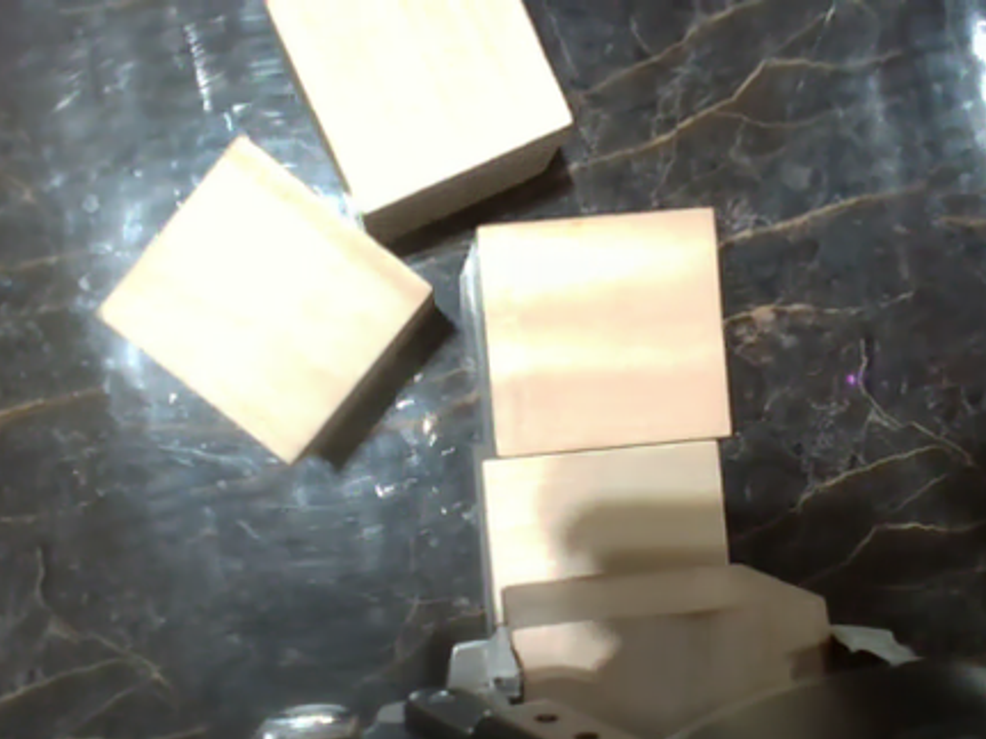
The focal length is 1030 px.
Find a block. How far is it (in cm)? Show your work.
Pixel: (268, 305)
Edges: (169, 224), (362, 379)
Span in pixels = √((362 − 169)² + (379 − 224)²) = 248 px
True span ≈ 6.0 cm
Distance = focal length × true span / span in pixels = 1030 × 6.0 / 248 = 24.9 cm
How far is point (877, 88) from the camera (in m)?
0.321
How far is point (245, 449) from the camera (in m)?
0.313
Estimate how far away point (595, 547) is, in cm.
26.0
